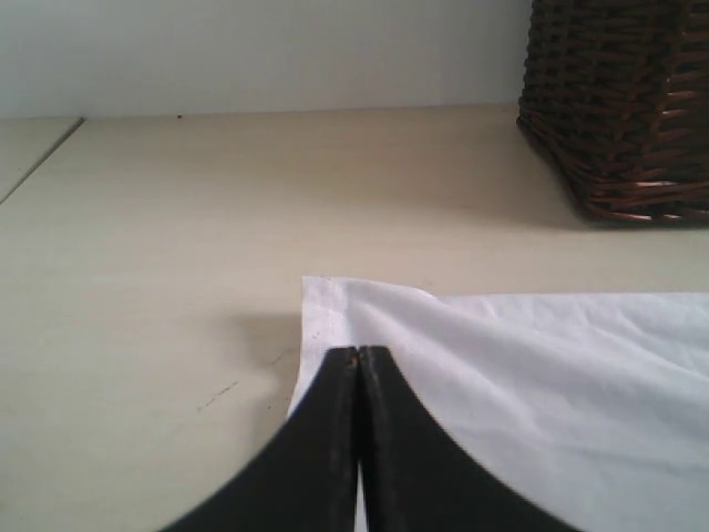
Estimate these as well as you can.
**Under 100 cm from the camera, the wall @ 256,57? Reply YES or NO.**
YES.

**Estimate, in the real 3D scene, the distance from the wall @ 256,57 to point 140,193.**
23.4 cm.

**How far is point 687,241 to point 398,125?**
32.1 cm.

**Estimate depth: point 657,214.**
43.1 cm.

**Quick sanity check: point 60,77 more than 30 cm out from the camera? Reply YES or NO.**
YES.

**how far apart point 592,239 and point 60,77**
62.3 cm.

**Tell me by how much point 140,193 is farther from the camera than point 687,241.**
9.9 cm.

